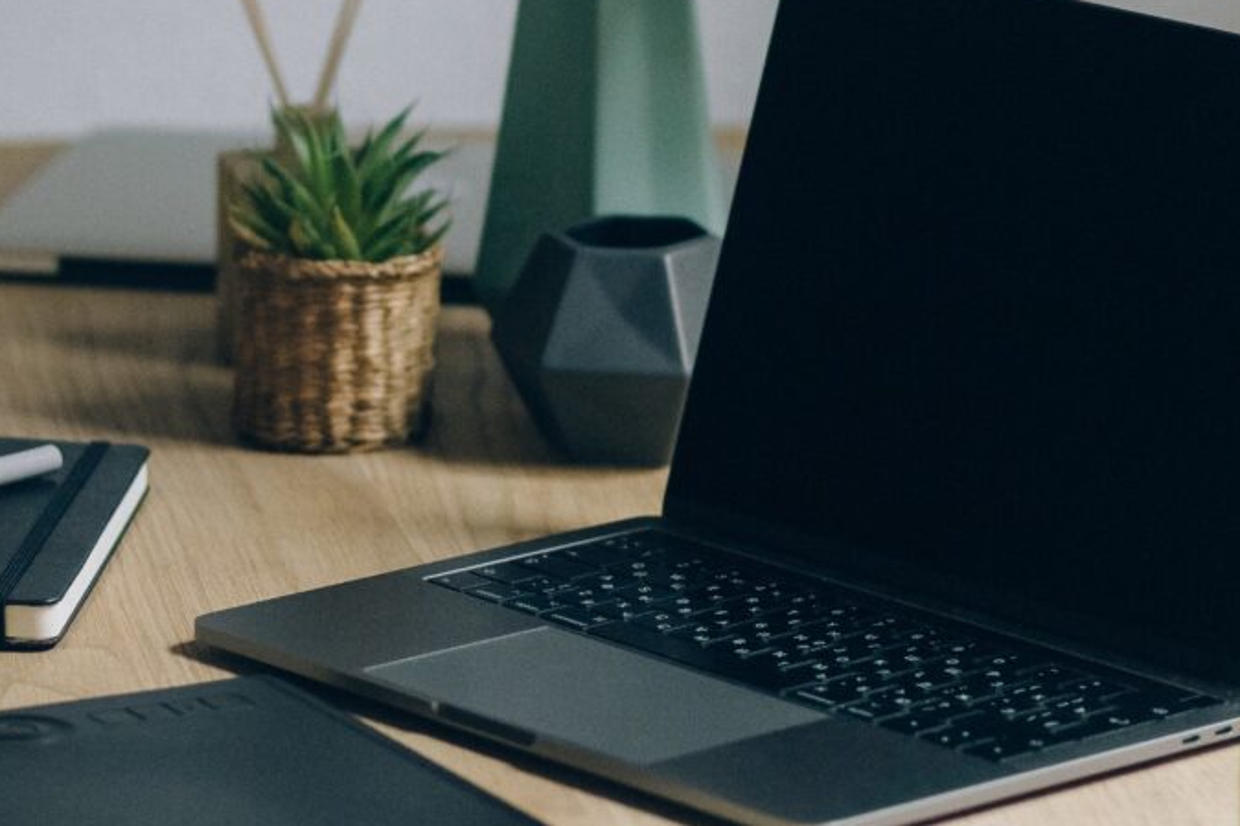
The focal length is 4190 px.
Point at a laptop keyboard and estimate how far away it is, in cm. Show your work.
Location: (821, 646)
Endpoints: (438, 574), (1205, 703)
Size in pixels = sqrt((1205 - 438)^2 + (703 - 574)^2) = 778 px
Actual size ≈ 24.8 cm
Depth = focal length * actual size / size in pixels = 4190 * 24.8 / 778 = 133.6 cm
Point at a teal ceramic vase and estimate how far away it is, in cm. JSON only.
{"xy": [602, 63], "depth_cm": 170.9}
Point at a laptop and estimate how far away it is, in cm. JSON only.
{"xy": [941, 420], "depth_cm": 140.0}
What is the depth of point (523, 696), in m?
1.284
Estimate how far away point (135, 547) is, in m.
1.470
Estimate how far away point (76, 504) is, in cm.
146.4
